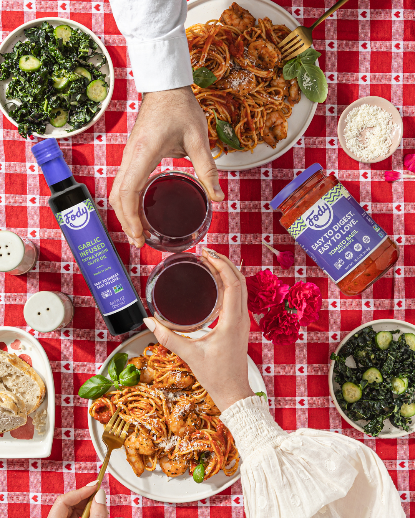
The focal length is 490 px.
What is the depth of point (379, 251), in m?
0.567
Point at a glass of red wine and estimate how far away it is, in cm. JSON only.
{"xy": [185, 292], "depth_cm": 48.2}
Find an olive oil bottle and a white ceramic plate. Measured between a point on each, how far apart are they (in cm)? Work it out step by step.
Olive oil bottle: pixel (89, 242), depth ≈ 55.8 cm
White ceramic plate: pixel (156, 477), depth ≈ 59.9 cm
Difference across the image ≈ 29.8 cm
Depth difference = 59.9 - 55.8 = 4.1 cm
Straight-line distance = √(difference across the image² + depth difference²) = √(29.8² + 4.1²) = 30.1 cm
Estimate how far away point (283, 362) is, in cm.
62.9
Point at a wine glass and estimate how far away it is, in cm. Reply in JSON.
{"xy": [173, 211], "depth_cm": 48.8}
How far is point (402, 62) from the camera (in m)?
0.620
